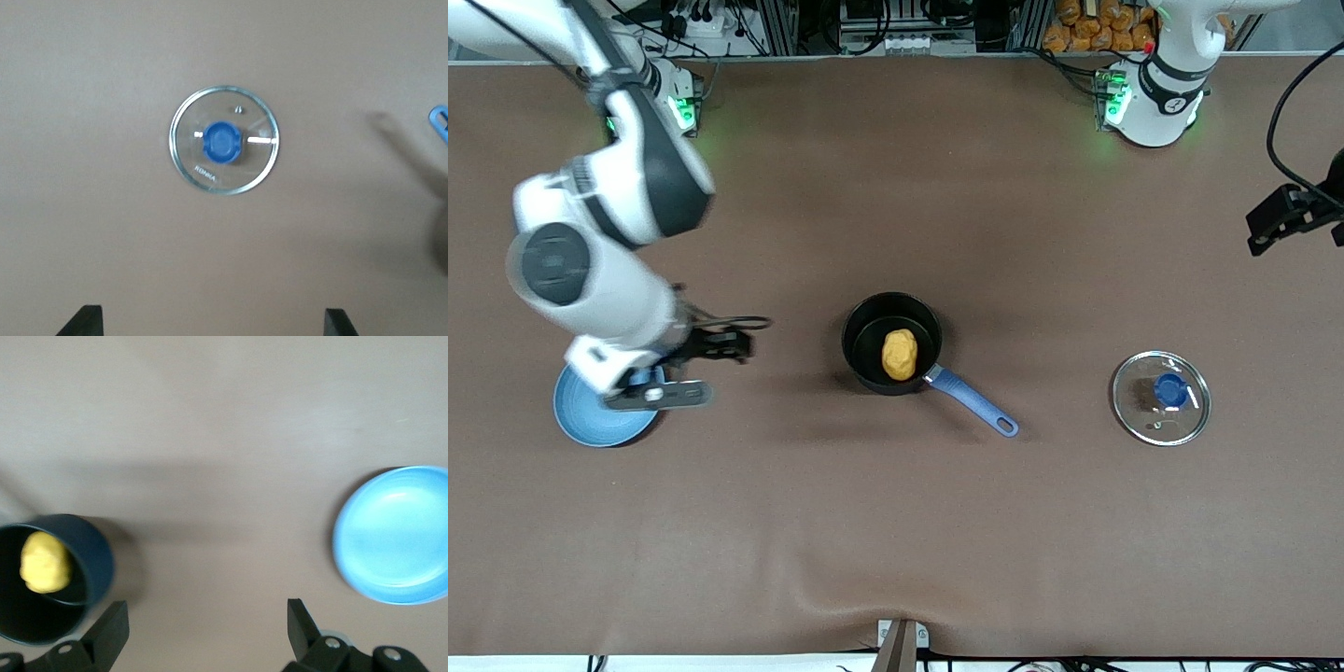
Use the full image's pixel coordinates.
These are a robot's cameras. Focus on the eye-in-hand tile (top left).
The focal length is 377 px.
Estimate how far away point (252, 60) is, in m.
0.58
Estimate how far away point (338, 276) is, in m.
0.63
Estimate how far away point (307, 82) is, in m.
0.59
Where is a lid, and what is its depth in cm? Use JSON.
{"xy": [224, 141], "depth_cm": 54.6}
